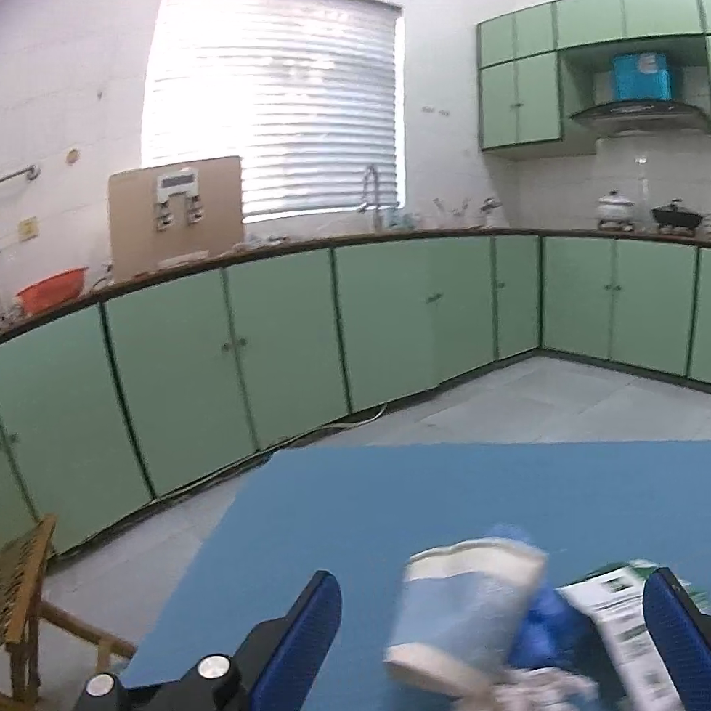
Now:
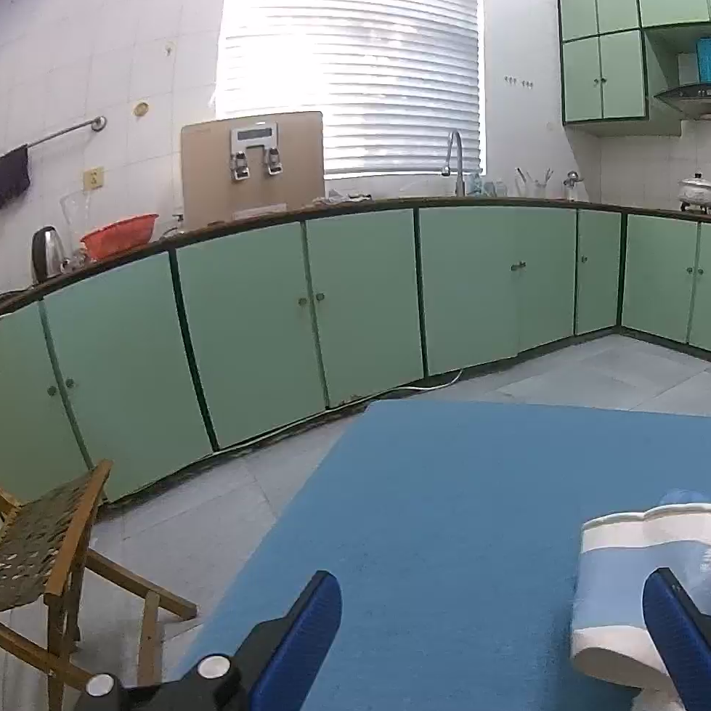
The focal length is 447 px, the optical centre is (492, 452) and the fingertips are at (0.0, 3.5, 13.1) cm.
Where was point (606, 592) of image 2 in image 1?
[411, 616]
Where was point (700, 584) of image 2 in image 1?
[479, 609]
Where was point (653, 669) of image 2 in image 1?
[444, 679]
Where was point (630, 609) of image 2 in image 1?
[426, 629]
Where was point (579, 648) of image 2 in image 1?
[384, 661]
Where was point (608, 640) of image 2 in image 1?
[402, 655]
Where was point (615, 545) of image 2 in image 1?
[425, 577]
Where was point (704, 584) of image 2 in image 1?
[483, 609]
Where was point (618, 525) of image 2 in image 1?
[429, 560]
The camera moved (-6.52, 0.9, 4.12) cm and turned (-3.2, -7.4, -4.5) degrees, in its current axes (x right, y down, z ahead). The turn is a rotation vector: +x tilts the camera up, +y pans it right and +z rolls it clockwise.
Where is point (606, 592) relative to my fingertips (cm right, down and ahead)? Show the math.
Same point in image 1: (411, 616)
Lens distortion: too large to triangulate
Estimated depth ≈ 16.7 cm
Right of the camera ≈ 4.5 cm
Down from the camera ≈ 5.6 cm
Offset = (right, down, depth) - fingertips = (4.5, 5.6, 16.7) - (0.0, 3.5, 13.1) = (4.5, 2.1, 3.6) cm
If I closed now, would that point be between the fingertips? no
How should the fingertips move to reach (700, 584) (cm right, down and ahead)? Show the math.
Same point in image 1: (479, 609)
Lens distortion: too large to triangulate
Estimated depth ≈ 15.2 cm
Right of the camera ≈ 7.9 cm
Down from the camera ≈ 5.0 cm
Offset = (right, down, depth) - fingertips = (7.9, 5.0, 15.2) - (0.0, 3.5, 13.1) = (7.9, 1.5, 2.1) cm
If I closed now, would that point be between the fingertips? no
